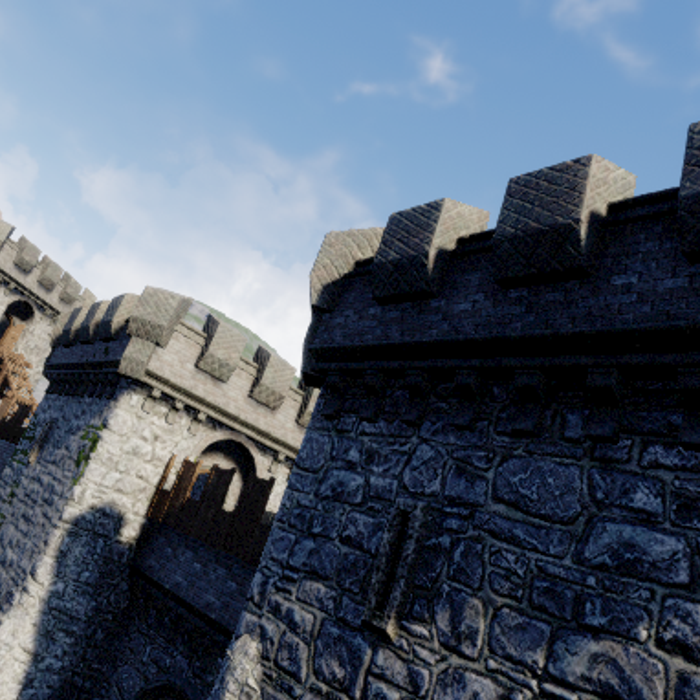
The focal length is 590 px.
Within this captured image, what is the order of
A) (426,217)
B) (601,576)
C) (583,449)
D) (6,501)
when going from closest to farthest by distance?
(601,576) < (583,449) < (426,217) < (6,501)

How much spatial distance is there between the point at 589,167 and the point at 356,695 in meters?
7.97

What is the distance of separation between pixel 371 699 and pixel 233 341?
1465cm

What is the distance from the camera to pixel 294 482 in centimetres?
1130

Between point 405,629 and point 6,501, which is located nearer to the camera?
point 405,629

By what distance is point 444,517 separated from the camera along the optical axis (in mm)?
8783

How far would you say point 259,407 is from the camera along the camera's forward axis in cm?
2257

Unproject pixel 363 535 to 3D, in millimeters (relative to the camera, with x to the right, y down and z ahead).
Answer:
(152, 2911, 9593)

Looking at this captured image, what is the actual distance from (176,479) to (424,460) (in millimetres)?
12292

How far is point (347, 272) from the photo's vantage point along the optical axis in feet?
40.9

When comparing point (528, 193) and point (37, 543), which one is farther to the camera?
point (37, 543)

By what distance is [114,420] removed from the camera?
1920 cm

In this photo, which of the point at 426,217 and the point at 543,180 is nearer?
the point at 543,180

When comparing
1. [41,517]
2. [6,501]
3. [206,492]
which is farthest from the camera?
[6,501]

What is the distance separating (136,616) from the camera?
18.6m

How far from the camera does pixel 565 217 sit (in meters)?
8.47

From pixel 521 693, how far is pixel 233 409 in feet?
52.6

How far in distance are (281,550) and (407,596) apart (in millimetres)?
2938

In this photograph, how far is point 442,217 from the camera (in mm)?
10418

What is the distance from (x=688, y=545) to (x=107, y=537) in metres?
17.2

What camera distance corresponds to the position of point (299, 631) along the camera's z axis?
9569 millimetres

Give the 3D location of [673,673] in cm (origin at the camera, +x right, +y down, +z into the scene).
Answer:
(303, 307, 632)

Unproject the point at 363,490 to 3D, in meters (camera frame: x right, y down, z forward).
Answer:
(0.16, 2.30, 10.04)
